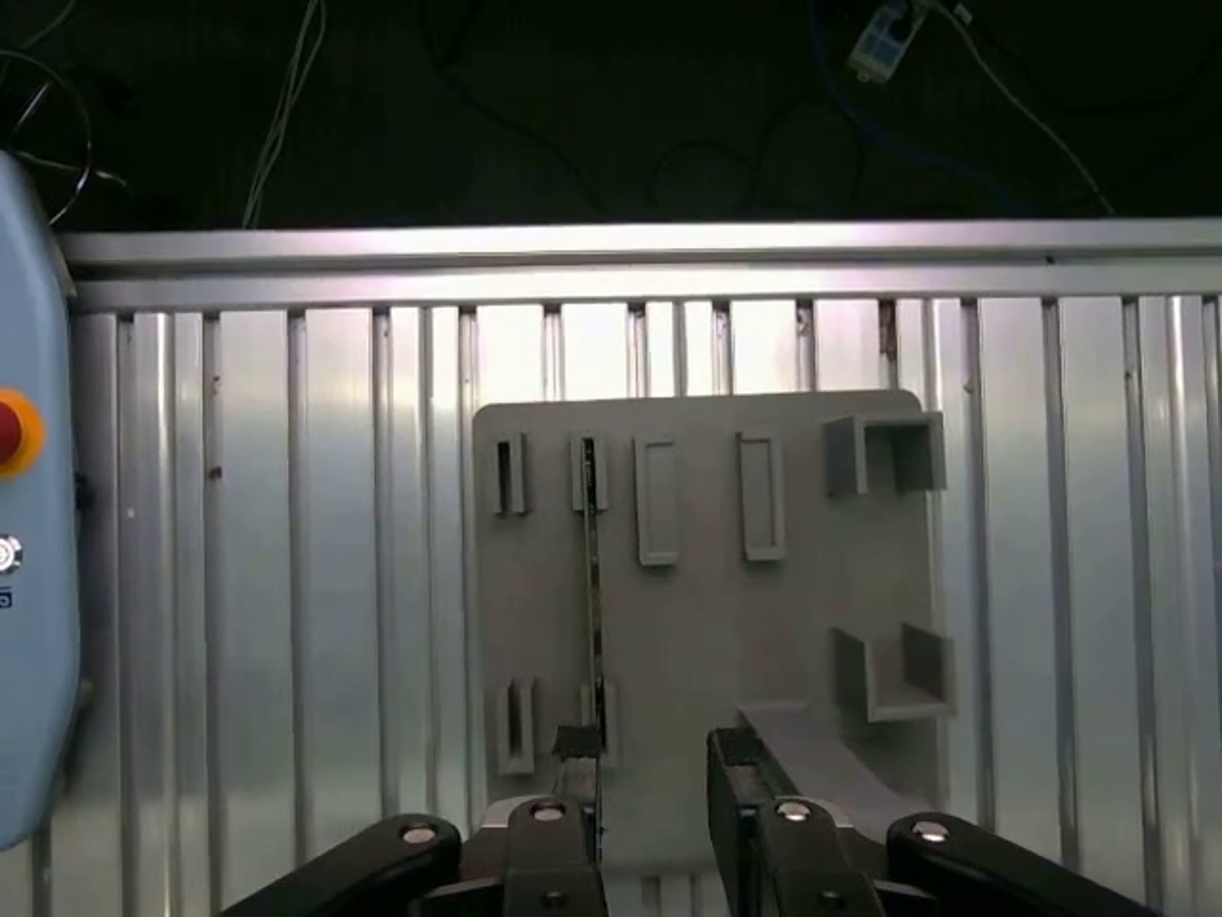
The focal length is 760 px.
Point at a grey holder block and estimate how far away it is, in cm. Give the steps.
Position in the image: (892, 679)
Edge pixels: (835, 677), (951, 668)
Size in the image = √((951 − 835)² + (677 − 668)²) = 116 px
Real size ≈ 4.9 cm
Distance from the camera = focal length × real size ÷ size in the image = 760 × 4.9 ÷ 116 = 32.1 cm
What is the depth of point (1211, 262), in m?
0.361
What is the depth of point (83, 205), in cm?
118.3
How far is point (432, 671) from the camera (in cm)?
34.7
